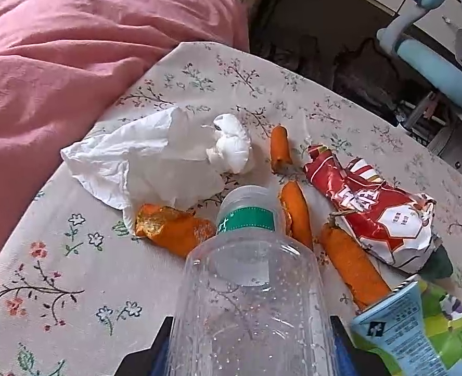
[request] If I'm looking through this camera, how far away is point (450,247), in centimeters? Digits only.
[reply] 29.0
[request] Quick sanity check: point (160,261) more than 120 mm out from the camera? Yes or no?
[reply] Yes
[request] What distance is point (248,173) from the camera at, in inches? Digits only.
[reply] 10.0
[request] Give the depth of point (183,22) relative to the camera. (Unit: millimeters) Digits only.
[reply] 397
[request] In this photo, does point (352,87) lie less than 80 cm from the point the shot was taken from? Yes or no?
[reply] No
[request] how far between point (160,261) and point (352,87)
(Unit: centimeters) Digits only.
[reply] 131.1
